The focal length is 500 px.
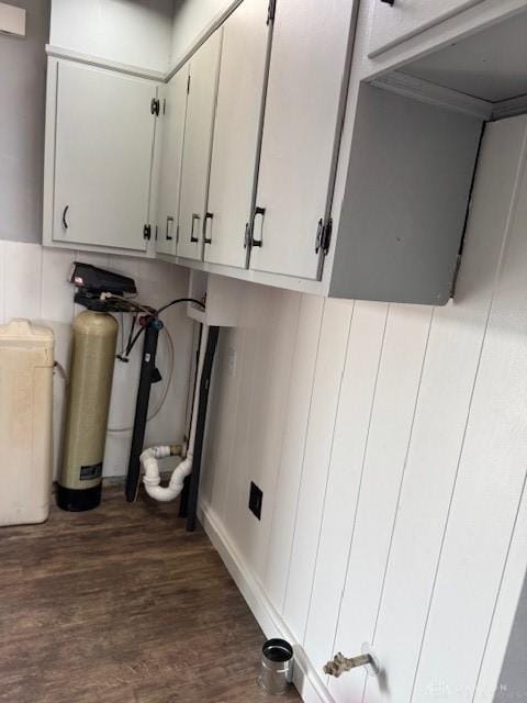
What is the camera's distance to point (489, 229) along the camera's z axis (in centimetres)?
108

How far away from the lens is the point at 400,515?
1286 mm

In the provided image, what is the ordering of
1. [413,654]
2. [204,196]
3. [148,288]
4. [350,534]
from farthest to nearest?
[148,288] > [204,196] > [350,534] > [413,654]

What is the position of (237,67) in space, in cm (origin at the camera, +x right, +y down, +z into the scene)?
(-8, -88, 154)

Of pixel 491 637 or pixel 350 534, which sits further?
pixel 350 534

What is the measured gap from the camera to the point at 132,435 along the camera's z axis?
278cm

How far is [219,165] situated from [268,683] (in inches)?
67.5

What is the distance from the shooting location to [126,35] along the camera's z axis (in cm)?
225

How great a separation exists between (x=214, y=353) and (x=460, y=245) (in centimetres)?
149

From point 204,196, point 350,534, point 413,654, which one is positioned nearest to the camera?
point 413,654

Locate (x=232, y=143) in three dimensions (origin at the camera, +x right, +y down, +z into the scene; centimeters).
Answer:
(-10, -65, 156)

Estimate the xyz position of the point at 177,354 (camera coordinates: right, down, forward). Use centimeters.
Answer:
(-50, 2, 290)

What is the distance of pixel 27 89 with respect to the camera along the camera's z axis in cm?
232

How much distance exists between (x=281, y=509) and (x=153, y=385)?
1.30m

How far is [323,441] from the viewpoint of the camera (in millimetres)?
1616

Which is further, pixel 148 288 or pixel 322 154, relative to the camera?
pixel 148 288

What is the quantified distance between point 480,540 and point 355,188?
2.57 feet

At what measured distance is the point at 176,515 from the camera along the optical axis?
2.64 meters

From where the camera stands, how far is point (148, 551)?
2299 mm

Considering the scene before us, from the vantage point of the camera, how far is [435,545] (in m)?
1.18

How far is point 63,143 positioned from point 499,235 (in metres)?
1.95

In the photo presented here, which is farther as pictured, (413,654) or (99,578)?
(99,578)

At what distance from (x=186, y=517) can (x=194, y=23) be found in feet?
7.43
